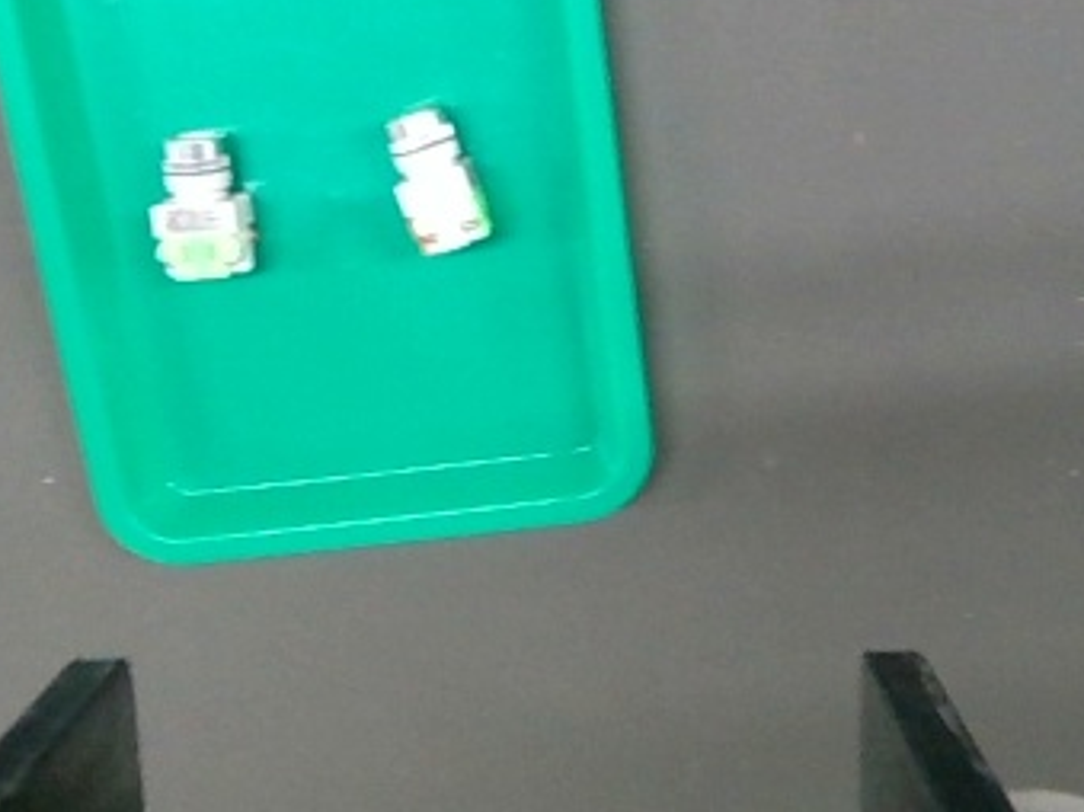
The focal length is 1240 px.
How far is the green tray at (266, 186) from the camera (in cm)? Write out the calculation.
True size ≈ 26.4 cm
Edges: (30, 220), (616, 137)
Size in the image = √((616 - 30)² + (220 - 137)²) = 592 px
Depth = focal length × true size / size in the image = 1240 × 26.4 / 592 = 55.3 cm
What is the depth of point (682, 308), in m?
0.587
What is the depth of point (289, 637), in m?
0.633
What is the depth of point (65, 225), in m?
0.554
